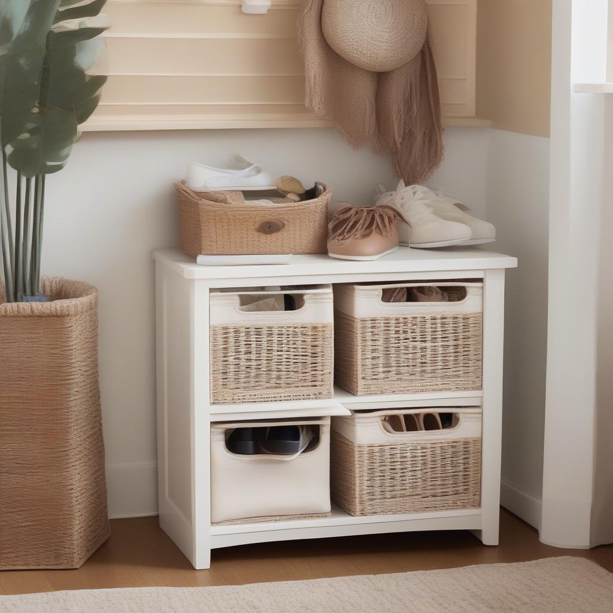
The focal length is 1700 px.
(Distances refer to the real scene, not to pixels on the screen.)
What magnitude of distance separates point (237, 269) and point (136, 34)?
0.79 metres

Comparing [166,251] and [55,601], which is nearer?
[55,601]

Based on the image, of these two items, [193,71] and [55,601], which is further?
[193,71]

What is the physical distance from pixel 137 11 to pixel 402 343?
3.47 feet

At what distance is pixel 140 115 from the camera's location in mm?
4226

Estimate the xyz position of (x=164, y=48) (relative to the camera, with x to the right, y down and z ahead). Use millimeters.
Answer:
(-349, -636, 4197)

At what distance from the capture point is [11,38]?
3.47 meters

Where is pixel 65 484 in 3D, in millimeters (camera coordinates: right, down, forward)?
(-535, 396, 3780)

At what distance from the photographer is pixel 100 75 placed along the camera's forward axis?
3.97 m

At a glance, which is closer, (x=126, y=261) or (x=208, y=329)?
(x=208, y=329)

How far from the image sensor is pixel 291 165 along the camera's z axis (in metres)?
4.48

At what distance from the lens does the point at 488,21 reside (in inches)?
178

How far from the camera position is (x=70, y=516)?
12.5 feet

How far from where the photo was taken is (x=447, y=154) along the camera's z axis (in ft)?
15.2

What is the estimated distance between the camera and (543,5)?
406 cm

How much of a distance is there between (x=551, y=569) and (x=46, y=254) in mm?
1467

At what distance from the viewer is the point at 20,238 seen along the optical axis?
13.6 ft

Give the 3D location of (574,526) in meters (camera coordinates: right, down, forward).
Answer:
(0.63, 0.51, 3.96)

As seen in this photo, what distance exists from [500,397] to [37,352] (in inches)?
42.8

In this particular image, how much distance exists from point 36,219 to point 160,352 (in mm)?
604

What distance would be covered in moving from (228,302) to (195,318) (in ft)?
0.28
